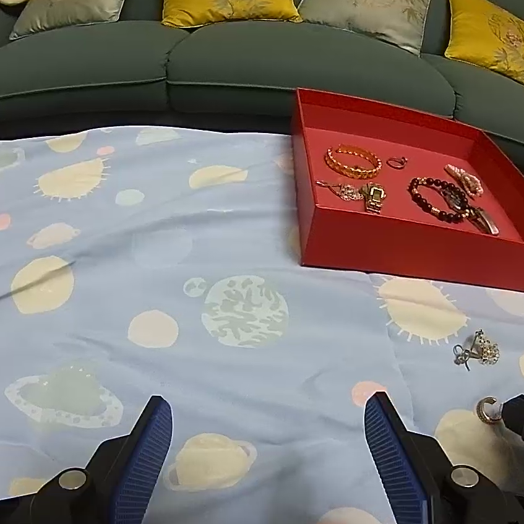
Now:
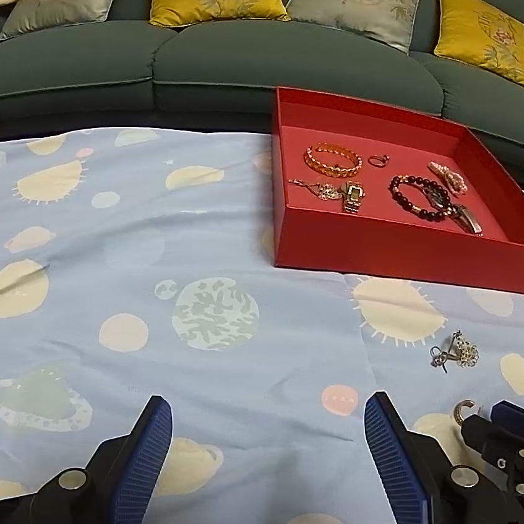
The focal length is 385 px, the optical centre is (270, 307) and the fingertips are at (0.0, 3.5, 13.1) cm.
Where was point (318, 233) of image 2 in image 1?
[342, 233]
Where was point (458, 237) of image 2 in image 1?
[476, 238]
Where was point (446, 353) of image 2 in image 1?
[468, 351]
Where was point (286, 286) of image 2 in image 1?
[313, 284]
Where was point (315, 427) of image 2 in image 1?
[346, 422]
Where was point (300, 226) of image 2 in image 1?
[325, 226]
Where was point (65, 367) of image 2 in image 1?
[95, 364]
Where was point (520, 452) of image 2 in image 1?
out of view
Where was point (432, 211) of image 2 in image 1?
[451, 213]
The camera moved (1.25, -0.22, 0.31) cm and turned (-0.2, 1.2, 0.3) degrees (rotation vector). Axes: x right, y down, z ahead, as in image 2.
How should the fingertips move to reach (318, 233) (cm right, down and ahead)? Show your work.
Same point in image 1: (342, 233)
Lens distortion: too large to triangulate
Depth: about 23.0 cm
Right of the camera = (x - centre x) * depth / focal length = (318 - 270) * 23.0 / 385 = 2.9 cm
Down from the camera = (y - centre y) * depth / focal length = (233 - 307) * 23.0 / 385 = -4.4 cm
From the fingertips = (right, down, depth) - fingertips = (2.9, -4.4, 23.0) - (0.0, 3.5, 13.1) = (2.9, -7.9, 9.9) cm
Is that point where the fingertips would close? no
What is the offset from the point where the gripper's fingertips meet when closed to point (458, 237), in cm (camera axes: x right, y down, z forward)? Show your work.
Same point in image 1: (476, 238)
Lens distortion: too large to triangulate
Depth: about 22.9 cm
Right of the camera: about 12.4 cm
Down from the camera: about -4.6 cm
From the fingertips = (right, down, depth) - fingertips = (12.4, -4.6, 22.9) - (0.0, 3.5, 13.1) = (12.4, -8.1, 9.8) cm
Is that point where the fingertips would close? no
